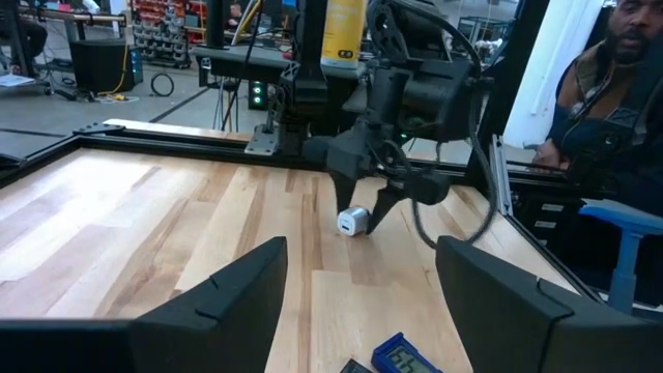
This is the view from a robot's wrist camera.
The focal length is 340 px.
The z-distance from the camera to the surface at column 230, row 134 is 28.4 in.
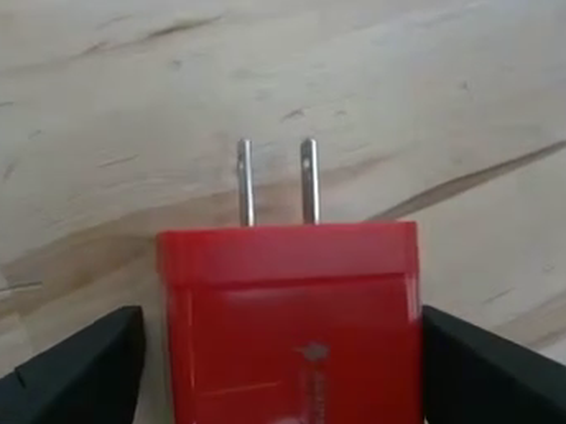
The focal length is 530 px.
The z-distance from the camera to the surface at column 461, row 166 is 5.1 in.
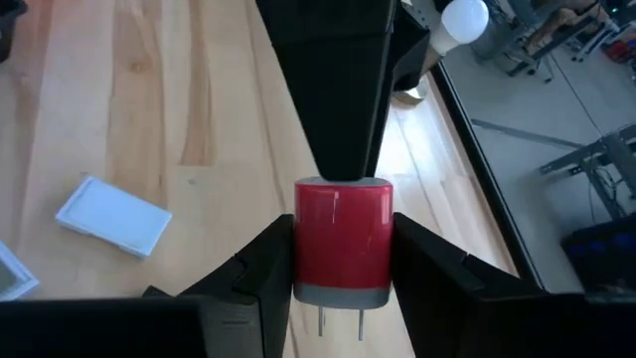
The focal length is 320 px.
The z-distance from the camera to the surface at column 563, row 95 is 146.5 in.
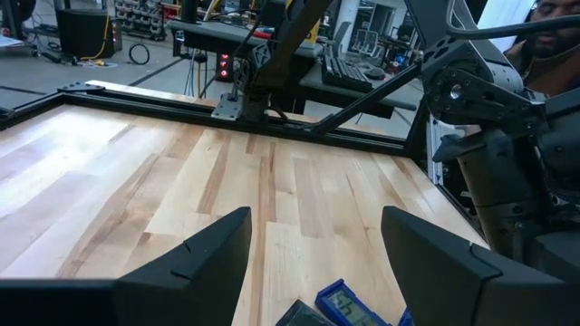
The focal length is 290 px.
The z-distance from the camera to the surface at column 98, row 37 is 143.1 in.
